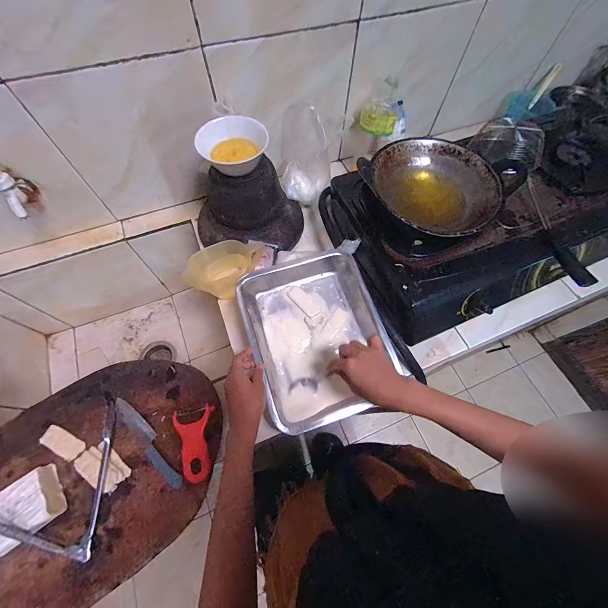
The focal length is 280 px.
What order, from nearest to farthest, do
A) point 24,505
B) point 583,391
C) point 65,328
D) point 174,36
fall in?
point 24,505 → point 174,36 → point 65,328 → point 583,391

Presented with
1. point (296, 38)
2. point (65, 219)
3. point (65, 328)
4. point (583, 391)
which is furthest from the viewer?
point (583, 391)

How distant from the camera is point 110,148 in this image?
1.843 feet

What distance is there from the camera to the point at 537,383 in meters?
1.302

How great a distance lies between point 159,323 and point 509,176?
0.971m

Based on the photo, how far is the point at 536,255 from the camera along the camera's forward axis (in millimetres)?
541

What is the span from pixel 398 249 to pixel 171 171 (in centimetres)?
52.1

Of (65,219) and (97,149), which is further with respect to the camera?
(65,219)

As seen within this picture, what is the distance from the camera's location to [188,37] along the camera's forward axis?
46.2 centimetres

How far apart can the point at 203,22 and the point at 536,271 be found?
73.1cm

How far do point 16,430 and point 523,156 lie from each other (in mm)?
1047

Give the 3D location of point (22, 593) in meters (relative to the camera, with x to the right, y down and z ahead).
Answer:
(-0.383, 0.395, 0.388)

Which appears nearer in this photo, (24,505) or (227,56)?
(24,505)

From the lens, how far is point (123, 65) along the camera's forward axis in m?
0.463

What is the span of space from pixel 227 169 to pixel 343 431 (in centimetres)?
108.8

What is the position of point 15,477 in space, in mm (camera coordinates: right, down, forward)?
(-440, 265, 435)

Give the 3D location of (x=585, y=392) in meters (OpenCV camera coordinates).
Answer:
(1.242, 0.390, 1.258)

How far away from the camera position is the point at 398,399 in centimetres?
37.9

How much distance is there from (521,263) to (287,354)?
1.577 feet

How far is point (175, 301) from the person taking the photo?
91.3cm

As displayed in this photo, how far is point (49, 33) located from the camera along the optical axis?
0.411 meters

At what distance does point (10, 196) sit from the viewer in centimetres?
49.8
